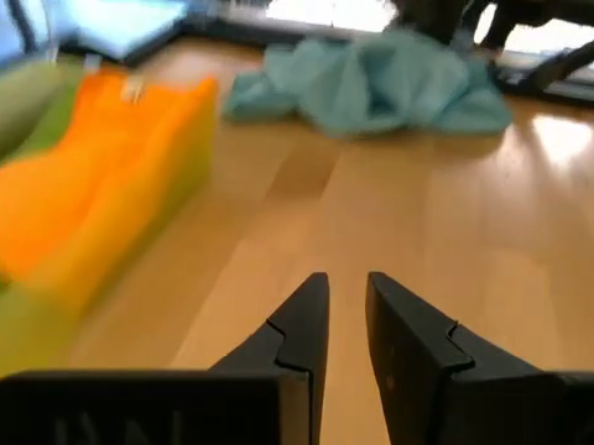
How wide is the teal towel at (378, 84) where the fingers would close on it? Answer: Around 9.8 cm.
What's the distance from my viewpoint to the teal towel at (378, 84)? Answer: Around 42.6 cm.
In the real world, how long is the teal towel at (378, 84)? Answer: Around 30.1 cm.
